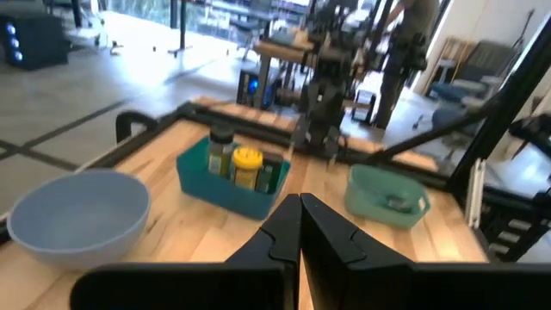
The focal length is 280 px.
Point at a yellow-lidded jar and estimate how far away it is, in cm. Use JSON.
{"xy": [247, 155], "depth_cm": 45.0}
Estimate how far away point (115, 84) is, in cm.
290.6
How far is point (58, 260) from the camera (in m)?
0.296
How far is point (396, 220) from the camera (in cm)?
53.1
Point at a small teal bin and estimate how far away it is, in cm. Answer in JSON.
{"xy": [215, 189], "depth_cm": 47.4}
